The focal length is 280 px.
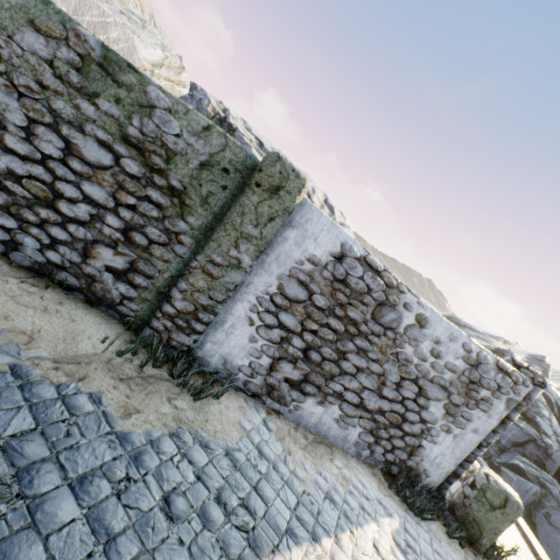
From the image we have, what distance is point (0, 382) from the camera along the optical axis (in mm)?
2342

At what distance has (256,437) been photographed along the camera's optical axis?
151 inches

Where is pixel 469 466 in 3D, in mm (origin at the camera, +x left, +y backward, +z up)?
(-3660, -5410, -3610)

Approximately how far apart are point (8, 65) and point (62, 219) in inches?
69.0

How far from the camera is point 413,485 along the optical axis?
17.8 ft

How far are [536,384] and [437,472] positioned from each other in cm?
248

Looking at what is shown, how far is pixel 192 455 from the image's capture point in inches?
116

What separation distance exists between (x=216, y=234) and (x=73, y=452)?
2.65m

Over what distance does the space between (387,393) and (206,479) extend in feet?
10.9

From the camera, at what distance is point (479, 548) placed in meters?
4.97

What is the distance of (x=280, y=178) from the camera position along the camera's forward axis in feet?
12.1

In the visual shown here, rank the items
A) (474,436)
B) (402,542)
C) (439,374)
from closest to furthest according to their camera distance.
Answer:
(402,542)
(439,374)
(474,436)

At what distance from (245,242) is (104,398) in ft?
7.78

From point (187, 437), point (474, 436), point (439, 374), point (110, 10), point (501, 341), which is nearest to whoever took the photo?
point (187, 437)

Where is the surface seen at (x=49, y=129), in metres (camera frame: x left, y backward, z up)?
(2.81, -3.41, 1.83)

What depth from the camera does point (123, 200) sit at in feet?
12.1

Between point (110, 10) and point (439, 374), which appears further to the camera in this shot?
point (110, 10)

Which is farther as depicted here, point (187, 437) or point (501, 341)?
point (501, 341)

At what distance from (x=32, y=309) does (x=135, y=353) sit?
1.22m

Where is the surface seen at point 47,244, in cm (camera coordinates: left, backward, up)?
(308, -371, 47)

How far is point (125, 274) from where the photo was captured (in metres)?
3.90

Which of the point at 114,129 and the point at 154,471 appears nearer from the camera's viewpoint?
the point at 154,471

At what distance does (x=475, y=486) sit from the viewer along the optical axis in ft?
17.1
